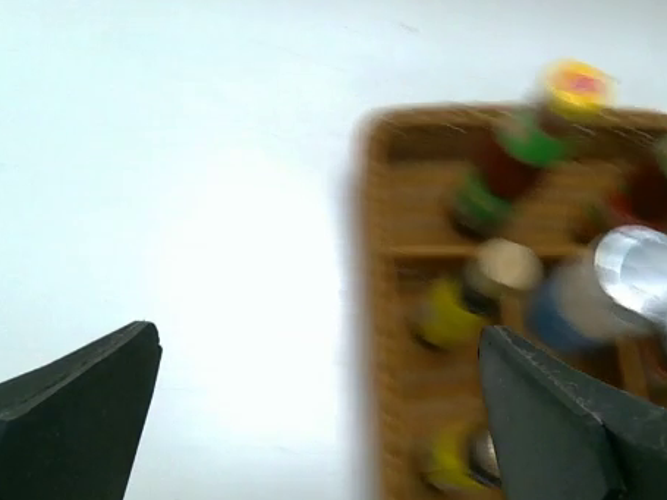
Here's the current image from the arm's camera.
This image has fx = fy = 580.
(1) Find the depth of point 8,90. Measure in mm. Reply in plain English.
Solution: Point 8,90 is at a depth of 519 mm.
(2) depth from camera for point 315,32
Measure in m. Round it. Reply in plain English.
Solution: Point 315,32 is at a depth of 0.56 m.
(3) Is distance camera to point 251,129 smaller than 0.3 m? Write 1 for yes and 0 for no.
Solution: 0
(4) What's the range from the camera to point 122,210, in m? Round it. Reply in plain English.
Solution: Point 122,210 appears at a camera distance of 0.48 m.
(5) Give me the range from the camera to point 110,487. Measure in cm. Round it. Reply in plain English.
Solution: In camera coordinates, point 110,487 has a depth of 12 cm.
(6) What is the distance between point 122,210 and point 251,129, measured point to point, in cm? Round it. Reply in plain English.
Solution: The real-world distance between point 122,210 and point 251,129 is approximately 13 cm.
